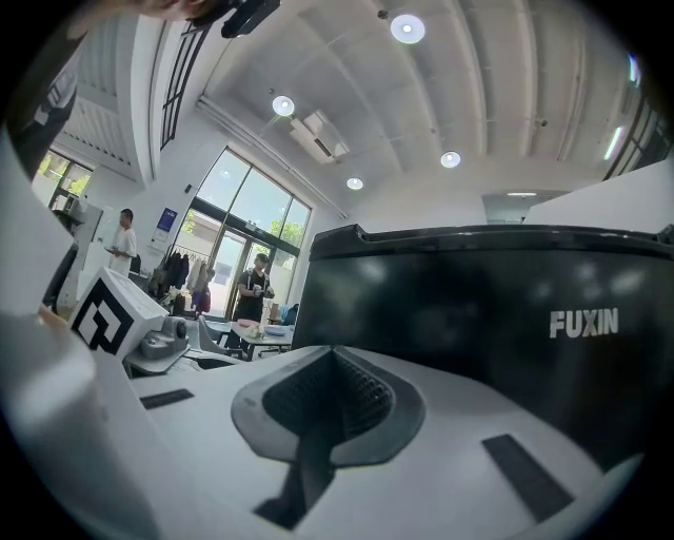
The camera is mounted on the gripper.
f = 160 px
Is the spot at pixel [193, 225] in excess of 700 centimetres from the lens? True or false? False.
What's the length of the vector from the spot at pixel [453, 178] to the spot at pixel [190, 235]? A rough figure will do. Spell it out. Seven hundred seventy-one centimetres.
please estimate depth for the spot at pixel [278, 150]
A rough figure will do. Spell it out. Four hundred two centimetres.
